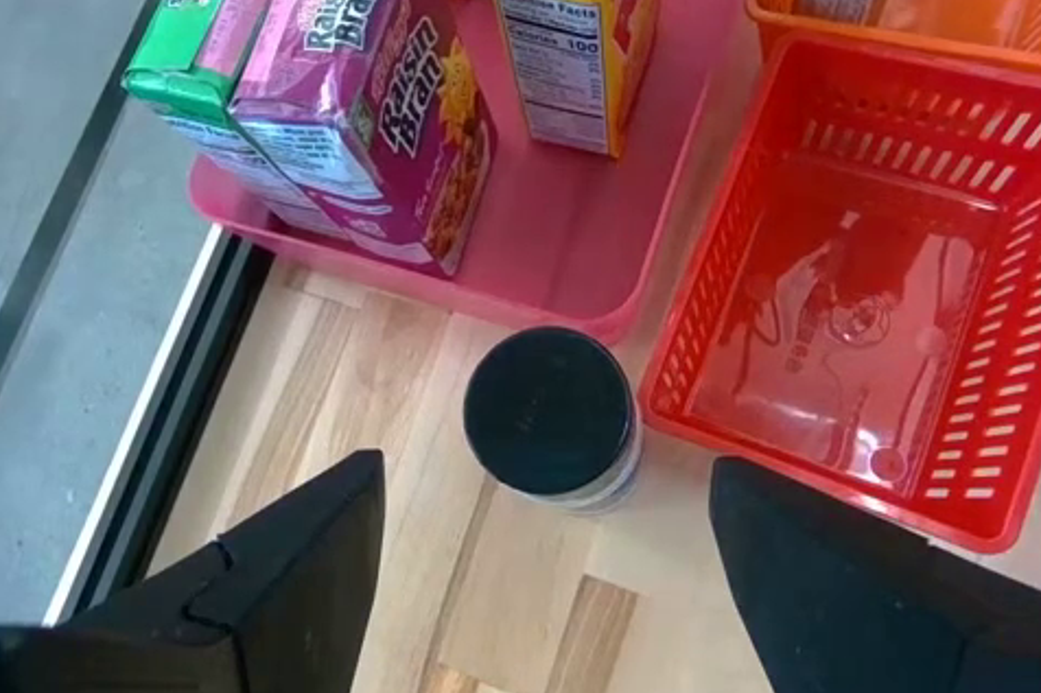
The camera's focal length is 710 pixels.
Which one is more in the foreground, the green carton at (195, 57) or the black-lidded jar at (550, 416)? Pretty sure it's the black-lidded jar.
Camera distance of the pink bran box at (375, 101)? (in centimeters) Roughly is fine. About 22 centimetres from the camera.
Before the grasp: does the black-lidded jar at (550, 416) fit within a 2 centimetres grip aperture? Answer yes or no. No.
